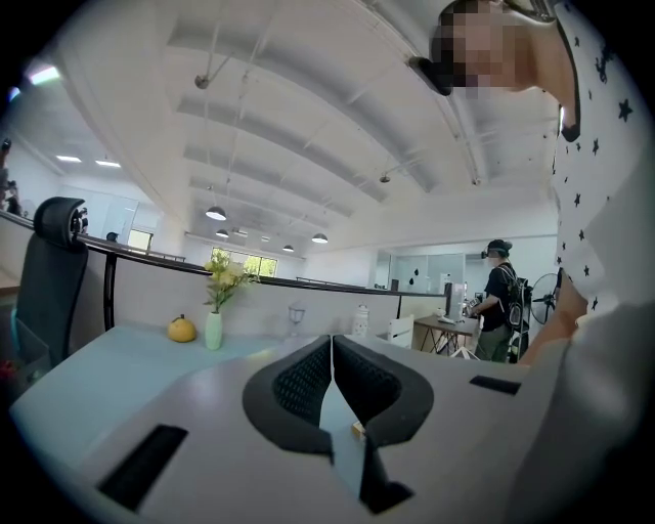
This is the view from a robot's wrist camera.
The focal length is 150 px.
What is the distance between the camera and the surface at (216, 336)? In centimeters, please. 40.5 centimeters
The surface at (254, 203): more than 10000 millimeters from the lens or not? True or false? false
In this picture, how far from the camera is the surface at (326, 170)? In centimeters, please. 328.6 centimeters
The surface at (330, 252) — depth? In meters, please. 5.850 meters
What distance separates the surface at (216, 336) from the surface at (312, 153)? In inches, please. 144.6 inches
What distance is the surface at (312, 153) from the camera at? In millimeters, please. 3010 millimeters
